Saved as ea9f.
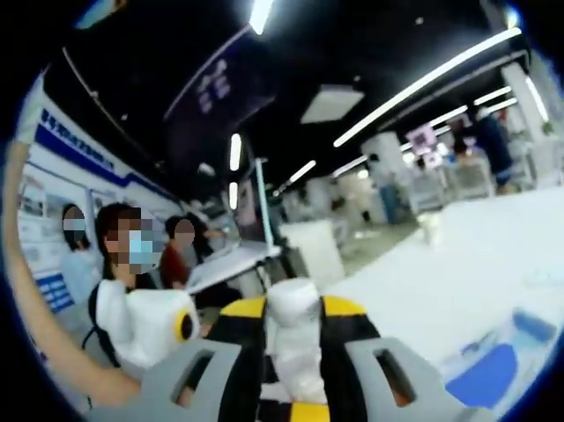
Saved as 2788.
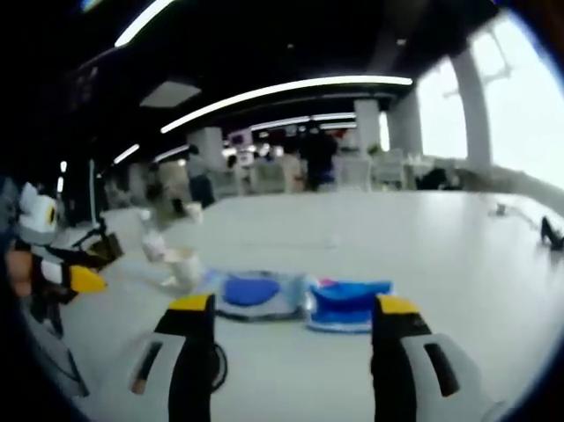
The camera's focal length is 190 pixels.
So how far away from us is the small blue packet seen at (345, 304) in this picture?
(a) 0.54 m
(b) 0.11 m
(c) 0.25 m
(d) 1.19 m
c
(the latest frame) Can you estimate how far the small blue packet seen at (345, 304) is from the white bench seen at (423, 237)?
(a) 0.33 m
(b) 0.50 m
a
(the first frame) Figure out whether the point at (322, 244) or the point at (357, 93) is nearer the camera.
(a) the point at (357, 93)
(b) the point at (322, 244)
b
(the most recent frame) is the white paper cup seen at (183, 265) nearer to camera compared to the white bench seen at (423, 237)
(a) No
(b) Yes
b
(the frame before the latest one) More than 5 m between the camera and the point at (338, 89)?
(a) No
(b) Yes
a
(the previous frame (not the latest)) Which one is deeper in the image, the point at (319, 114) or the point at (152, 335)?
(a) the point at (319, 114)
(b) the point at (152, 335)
a
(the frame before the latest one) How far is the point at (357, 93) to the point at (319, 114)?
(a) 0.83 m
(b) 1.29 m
a
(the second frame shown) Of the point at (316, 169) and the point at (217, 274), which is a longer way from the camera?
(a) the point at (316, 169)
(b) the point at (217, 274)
a
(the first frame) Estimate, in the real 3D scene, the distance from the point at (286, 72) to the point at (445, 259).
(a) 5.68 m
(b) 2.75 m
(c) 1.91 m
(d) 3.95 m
b
